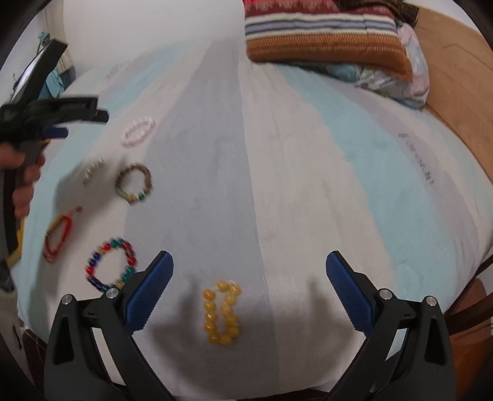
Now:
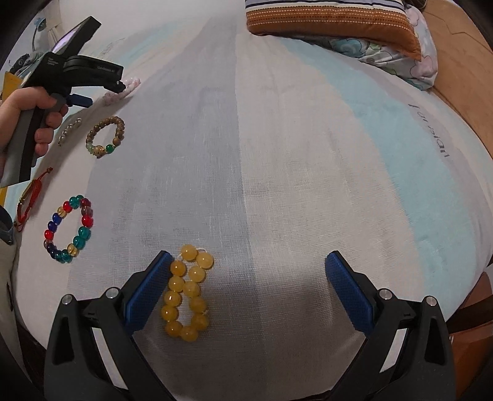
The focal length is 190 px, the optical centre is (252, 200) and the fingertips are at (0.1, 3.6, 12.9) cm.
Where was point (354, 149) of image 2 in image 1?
[344, 195]
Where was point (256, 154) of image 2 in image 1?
[266, 205]
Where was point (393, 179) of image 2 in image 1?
[376, 217]
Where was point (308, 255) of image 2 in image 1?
[308, 284]
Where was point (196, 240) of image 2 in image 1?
[226, 275]
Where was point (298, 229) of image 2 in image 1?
[300, 265]
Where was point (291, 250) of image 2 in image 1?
[295, 282]
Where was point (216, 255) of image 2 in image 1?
[242, 286]
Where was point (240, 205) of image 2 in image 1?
[257, 249]
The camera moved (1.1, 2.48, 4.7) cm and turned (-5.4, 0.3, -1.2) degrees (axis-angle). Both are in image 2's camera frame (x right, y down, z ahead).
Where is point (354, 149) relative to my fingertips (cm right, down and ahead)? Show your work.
Match in image 1: (344, 195)
Lens distortion: too large to triangulate
Depth: about 16.2 cm
Right of the camera: about 10.0 cm
Down from the camera: about -5.0 cm
From the fingertips = (right, down, depth) - fingertips = (10.0, -5.0, 16.2) - (0.1, 3.6, 12.9) = (9.9, -8.6, 3.3) cm
Between the fingers? no
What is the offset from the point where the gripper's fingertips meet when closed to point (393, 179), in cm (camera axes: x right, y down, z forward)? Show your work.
Match in image 1: (376, 217)
Lens distortion: too large to triangulate
Depth: about 14.7 cm
Right of the camera: about 13.7 cm
Down from the camera: about -2.1 cm
From the fingertips = (right, down, depth) - fingertips = (13.7, -2.1, 14.7) - (0.1, 3.6, 12.9) = (13.6, -5.7, 1.8) cm
Between the fingers? no
